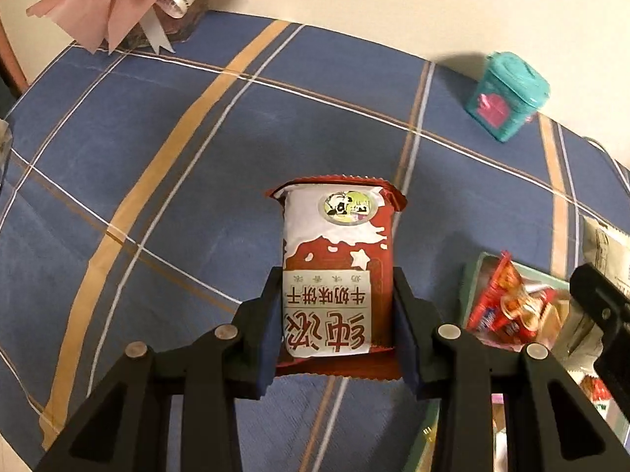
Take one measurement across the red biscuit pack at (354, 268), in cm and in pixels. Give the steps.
Physical span ~ 3.9 cm
Endpoints: (283, 272), (393, 266)
Apparent span = sqrt((393 - 283)**2 + (272 - 266)**2) = 110 px
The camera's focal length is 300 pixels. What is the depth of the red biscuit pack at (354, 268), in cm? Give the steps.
Distance = focal length * physical span / apparent span = 300 * 3.9 / 110 = 10.6 cm
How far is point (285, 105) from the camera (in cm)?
32.2
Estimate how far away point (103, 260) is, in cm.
21.6
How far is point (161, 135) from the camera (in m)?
0.29
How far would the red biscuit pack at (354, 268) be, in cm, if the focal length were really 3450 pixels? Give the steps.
Distance = focal length * physical span / apparent span = 3450 * 3.9 / 110 = 122.3 cm
